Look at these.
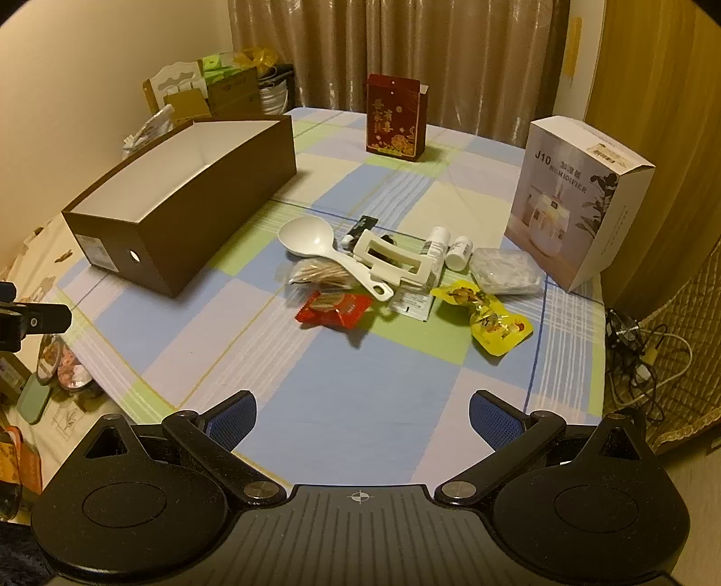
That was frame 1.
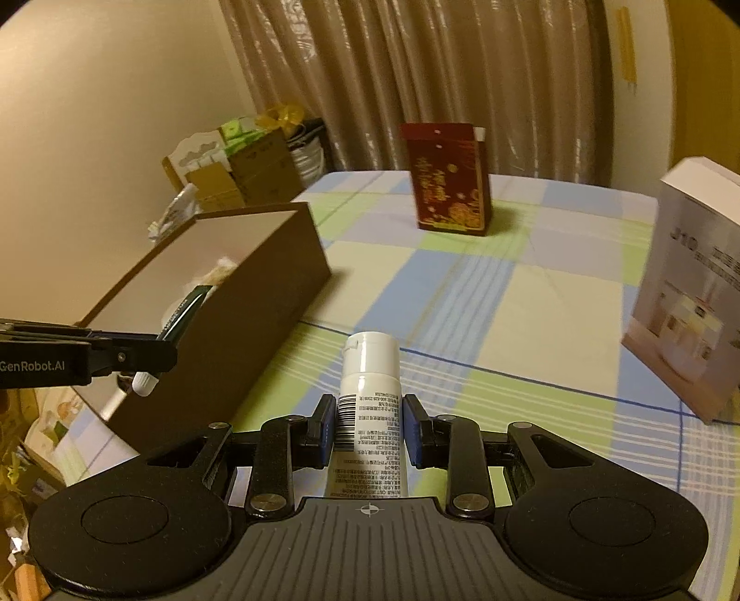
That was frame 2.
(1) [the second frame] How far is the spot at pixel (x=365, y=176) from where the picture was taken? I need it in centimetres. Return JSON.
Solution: {"value_cm": 75.6}
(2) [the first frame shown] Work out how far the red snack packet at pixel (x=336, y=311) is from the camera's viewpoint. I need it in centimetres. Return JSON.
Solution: {"value_cm": 33.4}
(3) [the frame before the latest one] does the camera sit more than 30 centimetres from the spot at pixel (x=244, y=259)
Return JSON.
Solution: {"value": true}
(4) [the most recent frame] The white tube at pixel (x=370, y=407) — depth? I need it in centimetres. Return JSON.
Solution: {"value_cm": 12.0}
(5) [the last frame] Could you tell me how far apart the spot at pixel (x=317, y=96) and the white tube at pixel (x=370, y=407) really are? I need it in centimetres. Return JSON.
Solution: {"value_cm": 188.2}
